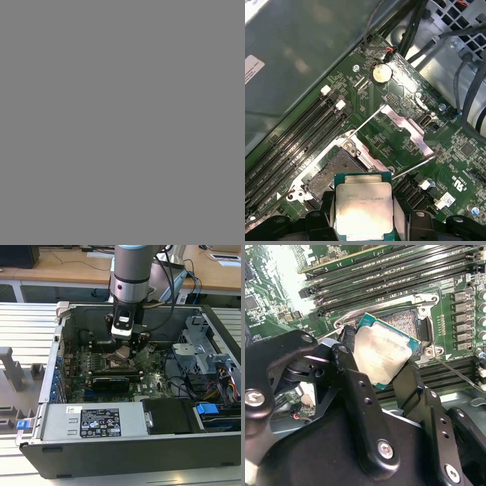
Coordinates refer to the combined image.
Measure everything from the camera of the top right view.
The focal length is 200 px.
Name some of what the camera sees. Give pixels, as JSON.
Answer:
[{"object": "cpu cover", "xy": [412, 129]}]

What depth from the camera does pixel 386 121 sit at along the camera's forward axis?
0.21 metres

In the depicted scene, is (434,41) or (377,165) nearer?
(377,165)

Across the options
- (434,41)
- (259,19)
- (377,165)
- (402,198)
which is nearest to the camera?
(259,19)

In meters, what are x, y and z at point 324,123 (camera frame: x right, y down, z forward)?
(-0.043, 0.003, 0.206)

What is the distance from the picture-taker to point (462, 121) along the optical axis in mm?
199

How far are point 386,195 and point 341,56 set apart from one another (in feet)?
0.46

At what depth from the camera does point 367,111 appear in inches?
8.36

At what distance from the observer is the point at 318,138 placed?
20.6 cm

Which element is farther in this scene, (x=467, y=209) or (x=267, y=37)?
(x=467, y=209)

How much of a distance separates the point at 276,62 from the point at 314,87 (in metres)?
0.09

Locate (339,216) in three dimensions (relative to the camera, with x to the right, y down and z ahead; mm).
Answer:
(-20, 73, 148)

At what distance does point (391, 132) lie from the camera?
0.702ft

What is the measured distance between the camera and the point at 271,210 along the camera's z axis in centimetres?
20.2

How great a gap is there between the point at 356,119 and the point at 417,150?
7.3 cm

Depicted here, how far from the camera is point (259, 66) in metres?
0.10

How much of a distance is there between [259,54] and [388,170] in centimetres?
15.4

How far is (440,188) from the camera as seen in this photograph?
217mm
